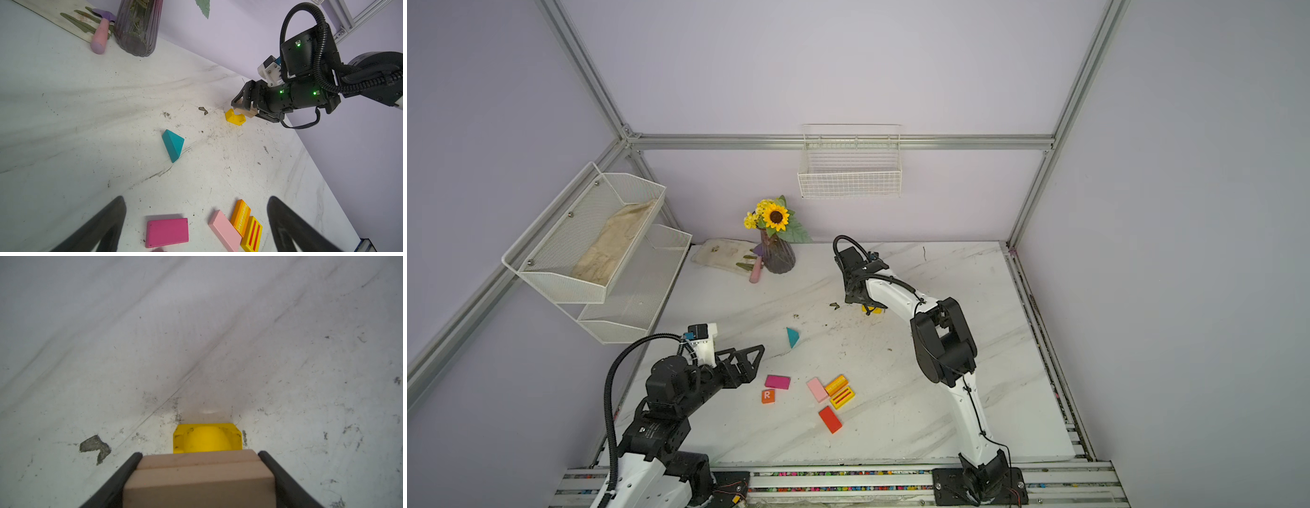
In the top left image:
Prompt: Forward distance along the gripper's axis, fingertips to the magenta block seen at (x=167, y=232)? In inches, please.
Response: 2.2 inches

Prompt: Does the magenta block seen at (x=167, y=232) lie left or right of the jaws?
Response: Left

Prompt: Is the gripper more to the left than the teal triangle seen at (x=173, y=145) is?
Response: No

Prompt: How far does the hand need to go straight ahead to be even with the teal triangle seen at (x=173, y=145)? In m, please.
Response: 0.161 metres

